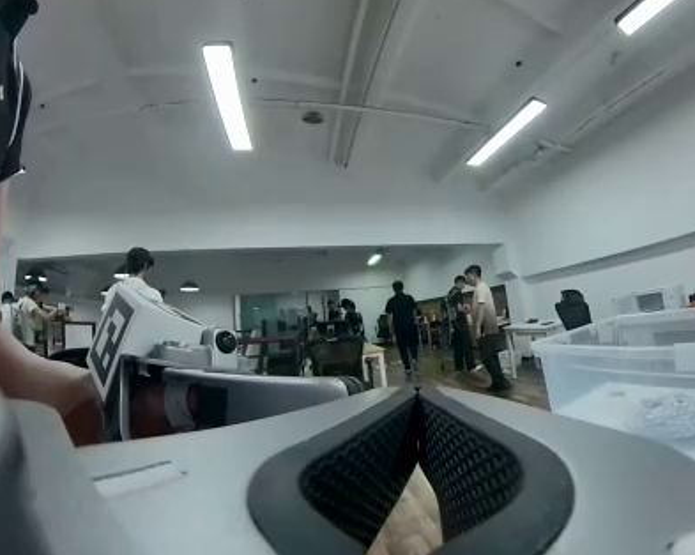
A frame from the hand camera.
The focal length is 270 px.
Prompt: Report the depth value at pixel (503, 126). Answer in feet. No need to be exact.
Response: 7

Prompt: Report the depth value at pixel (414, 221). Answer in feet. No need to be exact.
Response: 13

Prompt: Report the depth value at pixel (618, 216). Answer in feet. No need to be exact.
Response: 7

